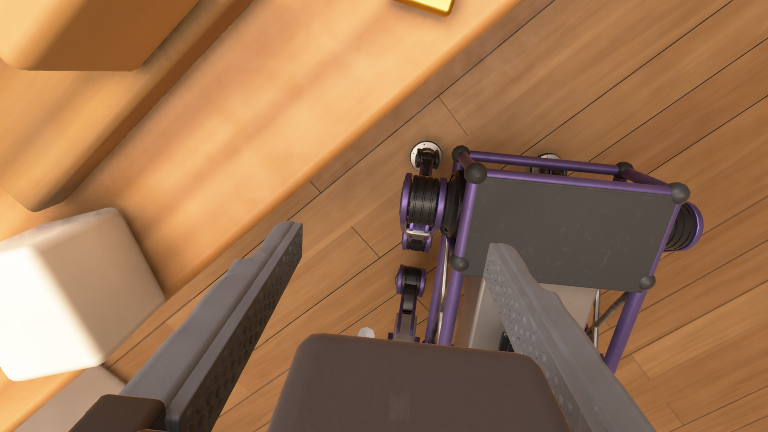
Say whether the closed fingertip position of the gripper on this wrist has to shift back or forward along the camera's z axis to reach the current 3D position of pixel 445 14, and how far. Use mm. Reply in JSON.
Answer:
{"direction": "forward", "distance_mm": 91}

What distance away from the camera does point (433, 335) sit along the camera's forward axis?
0.805 m

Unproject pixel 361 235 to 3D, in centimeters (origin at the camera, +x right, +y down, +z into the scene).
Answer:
(-7.1, 6.2, 120.4)

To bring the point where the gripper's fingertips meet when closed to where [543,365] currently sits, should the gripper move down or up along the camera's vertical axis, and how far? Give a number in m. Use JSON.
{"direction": "down", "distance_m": 0.025}

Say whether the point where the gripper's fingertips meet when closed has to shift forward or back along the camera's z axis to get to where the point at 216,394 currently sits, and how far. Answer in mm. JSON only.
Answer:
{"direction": "back", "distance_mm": 80}

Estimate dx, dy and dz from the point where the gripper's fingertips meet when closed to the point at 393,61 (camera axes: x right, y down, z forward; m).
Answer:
(0.002, -0.129, 0.112)

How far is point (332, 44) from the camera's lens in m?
0.278

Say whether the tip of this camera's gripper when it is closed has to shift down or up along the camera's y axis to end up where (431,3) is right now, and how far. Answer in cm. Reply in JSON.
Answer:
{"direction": "up", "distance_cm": 15.8}

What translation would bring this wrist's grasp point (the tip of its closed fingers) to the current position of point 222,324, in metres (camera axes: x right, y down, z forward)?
(-0.046, 0.013, -0.071)

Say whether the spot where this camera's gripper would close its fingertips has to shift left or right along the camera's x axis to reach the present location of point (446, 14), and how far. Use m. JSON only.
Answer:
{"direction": "right", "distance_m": 0.038}

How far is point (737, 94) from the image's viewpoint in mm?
1024

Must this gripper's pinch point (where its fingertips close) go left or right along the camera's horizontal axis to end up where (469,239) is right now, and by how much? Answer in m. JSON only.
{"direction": "right", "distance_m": 0.129}

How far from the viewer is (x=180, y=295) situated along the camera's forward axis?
130.3 centimetres

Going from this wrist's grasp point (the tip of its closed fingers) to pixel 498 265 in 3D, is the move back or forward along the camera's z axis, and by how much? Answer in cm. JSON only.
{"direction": "back", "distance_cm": 1.8}

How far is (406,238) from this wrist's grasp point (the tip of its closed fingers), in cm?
71.7

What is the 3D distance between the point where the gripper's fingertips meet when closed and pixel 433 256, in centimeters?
107.1

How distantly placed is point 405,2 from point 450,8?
3.1cm

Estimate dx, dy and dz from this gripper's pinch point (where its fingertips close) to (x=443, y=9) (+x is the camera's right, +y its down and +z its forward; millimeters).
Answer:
(36, -154, 89)
